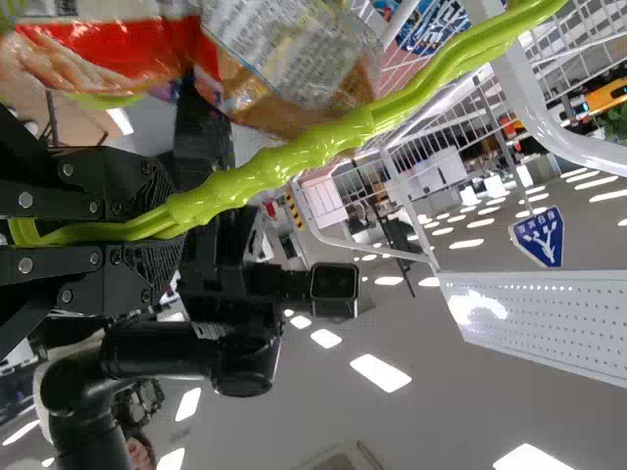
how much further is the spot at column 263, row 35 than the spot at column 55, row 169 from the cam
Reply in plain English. From the viewpoint, the spot at column 263, row 35 is farther than the spot at column 55, row 169 by approximately 0.048 m.
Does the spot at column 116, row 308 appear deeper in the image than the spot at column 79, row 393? no
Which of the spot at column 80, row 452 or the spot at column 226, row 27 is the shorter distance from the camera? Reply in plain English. Comparing the spot at column 80, row 452 with the spot at column 226, row 27, the nearer to the camera is the spot at column 226, row 27.
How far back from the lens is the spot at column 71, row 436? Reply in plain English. From the viewpoint of this photo, the spot at column 71, row 436 is 0.501 m away.
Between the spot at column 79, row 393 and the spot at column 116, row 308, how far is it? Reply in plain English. The estimated distance from the spot at column 79, row 393 to the spot at column 116, row 308 is 0.451 m.
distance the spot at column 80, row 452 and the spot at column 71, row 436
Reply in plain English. In the real scene, the spot at column 80, row 452 and the spot at column 71, row 436 are separated by 0.027 m, point to point.
